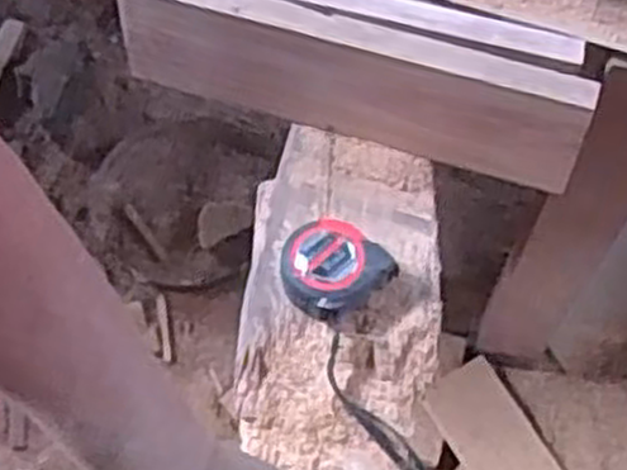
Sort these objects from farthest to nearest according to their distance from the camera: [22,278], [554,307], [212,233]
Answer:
[212,233] → [554,307] → [22,278]

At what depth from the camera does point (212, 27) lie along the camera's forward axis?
0.73 metres

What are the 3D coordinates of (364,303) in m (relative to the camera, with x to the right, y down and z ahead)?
(0.037, 0.049, 0.717)

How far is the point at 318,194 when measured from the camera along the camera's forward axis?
762mm

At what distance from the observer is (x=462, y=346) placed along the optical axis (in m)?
1.47

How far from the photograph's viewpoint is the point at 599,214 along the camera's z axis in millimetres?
948

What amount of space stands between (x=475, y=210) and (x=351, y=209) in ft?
2.81

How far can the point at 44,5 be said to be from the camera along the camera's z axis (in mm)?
1791

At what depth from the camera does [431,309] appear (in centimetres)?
71.8

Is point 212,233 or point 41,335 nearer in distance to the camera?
point 41,335

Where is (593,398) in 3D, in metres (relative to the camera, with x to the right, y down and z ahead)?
(0.407, 0.237, 1.425)

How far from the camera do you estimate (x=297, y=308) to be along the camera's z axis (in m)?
0.71

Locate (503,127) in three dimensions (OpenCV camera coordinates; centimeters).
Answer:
(13.9, -7.9, 71.2)

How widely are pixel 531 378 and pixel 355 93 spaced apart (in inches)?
32.73

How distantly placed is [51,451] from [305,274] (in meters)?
0.83

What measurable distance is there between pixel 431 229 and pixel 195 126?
3.182 ft

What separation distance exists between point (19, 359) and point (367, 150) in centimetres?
38.0

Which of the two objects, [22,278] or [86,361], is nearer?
[22,278]

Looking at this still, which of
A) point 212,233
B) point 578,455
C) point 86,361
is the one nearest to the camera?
point 86,361

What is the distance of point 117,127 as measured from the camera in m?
1.72

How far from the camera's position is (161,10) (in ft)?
2.40

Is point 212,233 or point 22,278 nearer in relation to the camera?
point 22,278

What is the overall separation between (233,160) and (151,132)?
14.1 cm
